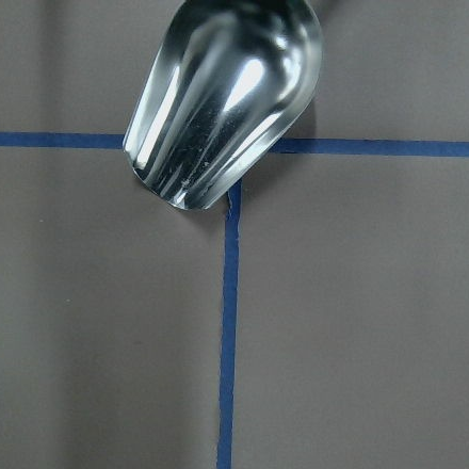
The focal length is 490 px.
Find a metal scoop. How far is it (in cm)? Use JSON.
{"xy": [233, 77], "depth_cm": 31.0}
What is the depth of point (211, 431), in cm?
34.3
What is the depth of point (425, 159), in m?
0.33
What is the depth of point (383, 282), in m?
0.33
